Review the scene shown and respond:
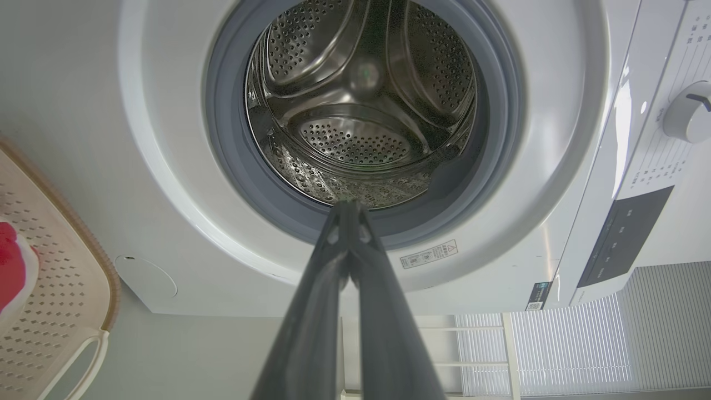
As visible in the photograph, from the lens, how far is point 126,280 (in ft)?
1.559

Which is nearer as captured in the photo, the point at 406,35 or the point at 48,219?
the point at 48,219

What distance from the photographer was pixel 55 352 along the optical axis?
12.33 inches

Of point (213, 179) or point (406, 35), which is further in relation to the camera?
point (406, 35)

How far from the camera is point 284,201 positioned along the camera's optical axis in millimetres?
402

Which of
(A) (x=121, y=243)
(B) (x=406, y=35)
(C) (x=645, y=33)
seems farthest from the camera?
(B) (x=406, y=35)

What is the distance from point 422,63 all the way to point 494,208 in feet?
1.299

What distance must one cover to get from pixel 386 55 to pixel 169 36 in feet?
1.458

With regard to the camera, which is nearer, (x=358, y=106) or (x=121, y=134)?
(x=121, y=134)

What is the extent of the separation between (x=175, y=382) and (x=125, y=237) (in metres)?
0.402

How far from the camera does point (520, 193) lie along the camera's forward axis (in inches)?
12.91

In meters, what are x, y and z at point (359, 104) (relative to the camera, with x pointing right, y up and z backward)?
(0.014, 0.217, -0.677)

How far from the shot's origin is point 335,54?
0.616 meters

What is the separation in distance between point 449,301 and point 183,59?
1.538 ft

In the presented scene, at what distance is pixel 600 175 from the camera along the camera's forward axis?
0.293 m

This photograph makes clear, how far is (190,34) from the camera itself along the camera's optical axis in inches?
10.61

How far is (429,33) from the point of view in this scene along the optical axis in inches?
22.11

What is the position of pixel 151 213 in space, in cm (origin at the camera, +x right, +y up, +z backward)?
(-28.1, -2.9, -37.7)

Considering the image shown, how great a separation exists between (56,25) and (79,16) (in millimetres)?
34

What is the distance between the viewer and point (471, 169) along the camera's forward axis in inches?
13.05

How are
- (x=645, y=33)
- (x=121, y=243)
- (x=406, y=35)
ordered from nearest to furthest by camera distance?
(x=645, y=33) → (x=121, y=243) → (x=406, y=35)

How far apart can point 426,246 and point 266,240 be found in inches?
9.30

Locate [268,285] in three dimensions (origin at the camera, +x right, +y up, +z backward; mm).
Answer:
(-135, -147, -438)
